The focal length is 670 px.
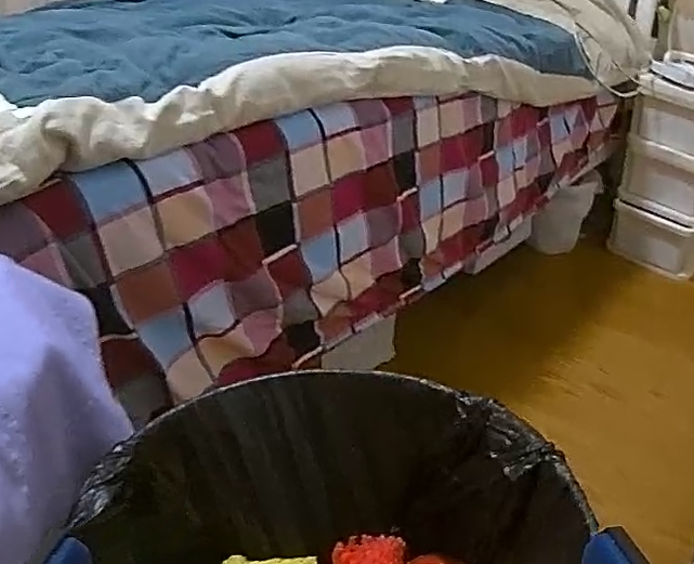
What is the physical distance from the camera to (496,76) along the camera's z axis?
108.7 cm

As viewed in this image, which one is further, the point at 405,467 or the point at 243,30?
the point at 243,30

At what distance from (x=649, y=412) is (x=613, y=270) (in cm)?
58.3

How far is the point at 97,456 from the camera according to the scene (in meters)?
0.37

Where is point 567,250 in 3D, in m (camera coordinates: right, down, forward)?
(0.602, -0.095, 1.758)

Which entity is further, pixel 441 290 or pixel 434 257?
pixel 441 290

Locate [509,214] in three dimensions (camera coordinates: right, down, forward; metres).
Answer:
(0.323, -0.138, 1.306)

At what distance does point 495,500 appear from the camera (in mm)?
370

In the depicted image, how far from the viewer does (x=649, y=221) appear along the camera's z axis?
1662 millimetres

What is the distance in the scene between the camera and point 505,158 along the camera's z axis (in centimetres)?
122.9

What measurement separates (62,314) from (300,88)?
450 millimetres

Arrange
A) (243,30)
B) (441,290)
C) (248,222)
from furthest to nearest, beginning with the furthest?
(441,290), (243,30), (248,222)

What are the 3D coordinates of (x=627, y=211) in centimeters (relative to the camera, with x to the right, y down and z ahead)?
(76.2, -20.6, 170.7)

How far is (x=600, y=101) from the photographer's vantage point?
1.55 metres

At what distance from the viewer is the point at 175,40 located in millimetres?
874

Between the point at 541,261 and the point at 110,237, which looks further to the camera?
the point at 541,261

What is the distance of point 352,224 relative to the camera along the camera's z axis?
2.993 ft

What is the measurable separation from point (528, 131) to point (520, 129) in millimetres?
37

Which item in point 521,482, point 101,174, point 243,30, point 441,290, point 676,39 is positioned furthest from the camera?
point 676,39

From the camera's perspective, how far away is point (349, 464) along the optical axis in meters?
0.42

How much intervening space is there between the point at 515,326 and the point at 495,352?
0.402 ft

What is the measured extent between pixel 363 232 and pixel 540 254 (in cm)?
96.8

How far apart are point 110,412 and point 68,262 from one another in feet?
0.77
